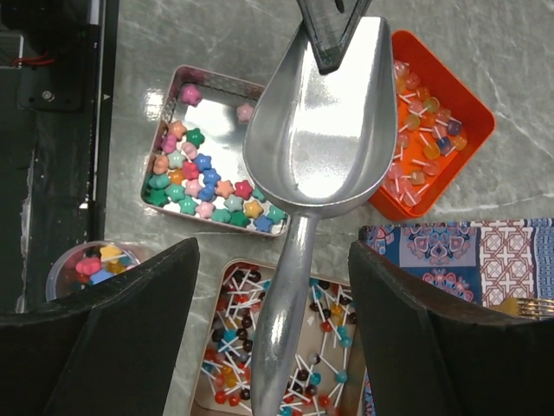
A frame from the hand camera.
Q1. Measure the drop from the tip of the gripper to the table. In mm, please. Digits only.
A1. 286

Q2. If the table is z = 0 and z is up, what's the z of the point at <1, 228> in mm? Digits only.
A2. 0

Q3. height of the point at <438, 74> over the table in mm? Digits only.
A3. 42

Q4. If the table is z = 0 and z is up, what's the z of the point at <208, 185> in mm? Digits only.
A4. 19

